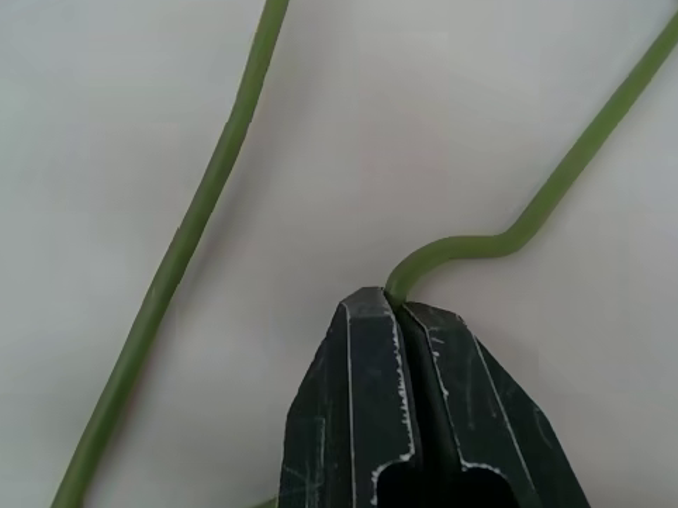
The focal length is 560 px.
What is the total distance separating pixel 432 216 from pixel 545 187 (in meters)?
0.025

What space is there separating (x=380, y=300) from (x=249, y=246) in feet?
0.132

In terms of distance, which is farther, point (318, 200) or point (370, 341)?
point (318, 200)

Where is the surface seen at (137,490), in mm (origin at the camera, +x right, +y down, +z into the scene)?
(-38, 45, 104)

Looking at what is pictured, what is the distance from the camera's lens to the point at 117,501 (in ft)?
0.338

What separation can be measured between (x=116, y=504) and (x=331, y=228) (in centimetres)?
6.8

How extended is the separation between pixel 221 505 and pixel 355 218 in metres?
0.063

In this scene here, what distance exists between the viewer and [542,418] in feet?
0.210

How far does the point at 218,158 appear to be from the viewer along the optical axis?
11.9cm

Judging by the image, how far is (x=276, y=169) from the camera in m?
0.120

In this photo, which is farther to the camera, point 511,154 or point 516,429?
point 511,154

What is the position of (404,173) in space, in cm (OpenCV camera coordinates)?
(1.4, -1.7, 12.0)

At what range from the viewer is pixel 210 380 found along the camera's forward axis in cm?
11.1

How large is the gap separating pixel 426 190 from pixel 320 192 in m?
0.023

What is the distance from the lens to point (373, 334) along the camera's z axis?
74 millimetres

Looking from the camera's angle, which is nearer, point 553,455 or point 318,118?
point 553,455

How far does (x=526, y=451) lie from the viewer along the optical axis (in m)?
0.060

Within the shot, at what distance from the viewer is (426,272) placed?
0.117 m

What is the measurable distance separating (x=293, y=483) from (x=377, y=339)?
0.022 meters

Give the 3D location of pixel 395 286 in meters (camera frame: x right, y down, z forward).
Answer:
(0.012, 0.007, 0.113)

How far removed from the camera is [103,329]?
110 mm
